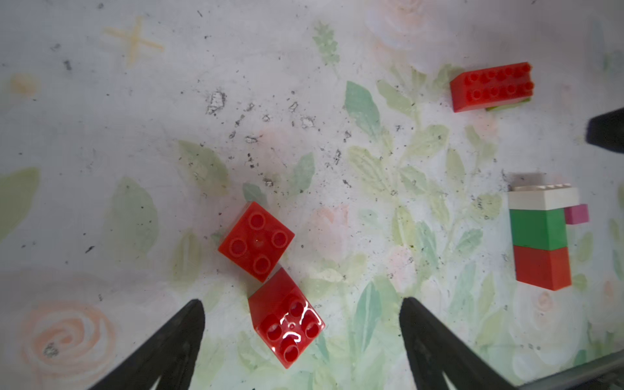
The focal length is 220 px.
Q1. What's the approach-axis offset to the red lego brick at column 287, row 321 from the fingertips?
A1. 0.7 inches more.

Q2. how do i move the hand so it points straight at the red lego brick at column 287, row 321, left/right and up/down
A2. Approximately 0.4 inches left and 1.3 inches down.

